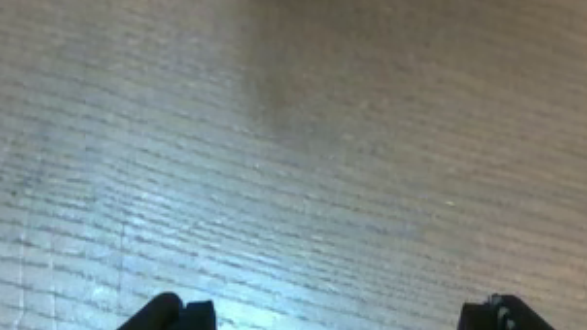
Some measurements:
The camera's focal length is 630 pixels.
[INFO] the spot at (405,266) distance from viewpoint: 21.0 centimeters
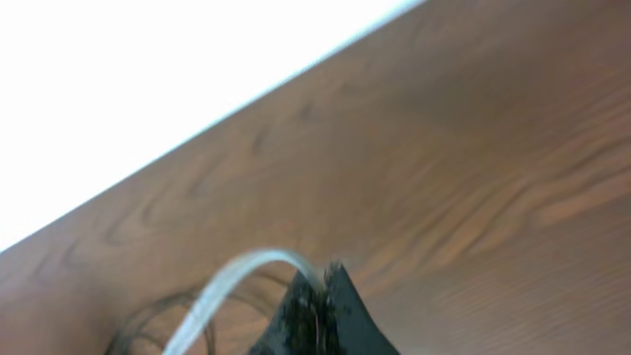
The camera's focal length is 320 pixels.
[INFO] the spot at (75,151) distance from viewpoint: 53.4 centimeters
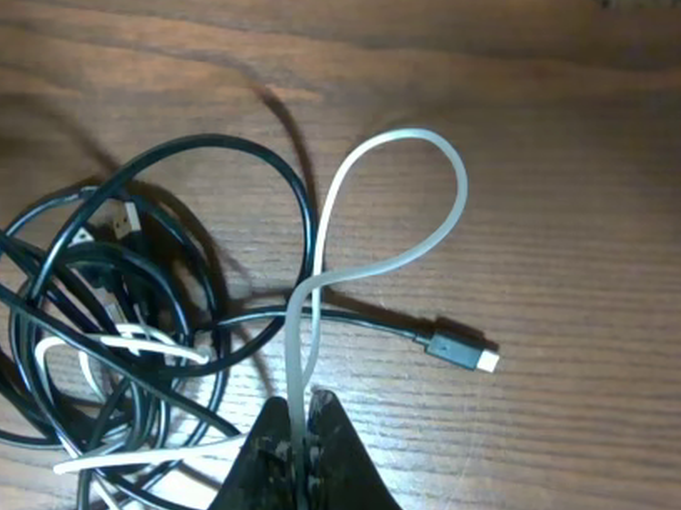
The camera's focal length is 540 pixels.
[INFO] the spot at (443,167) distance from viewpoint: 21.3 centimeters
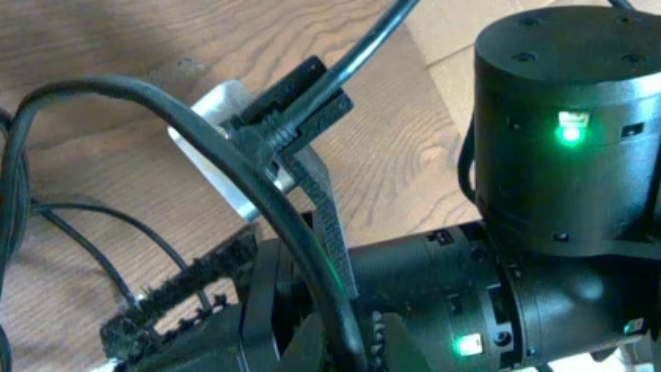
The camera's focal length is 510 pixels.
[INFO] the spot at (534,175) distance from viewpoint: 14.0 centimeters
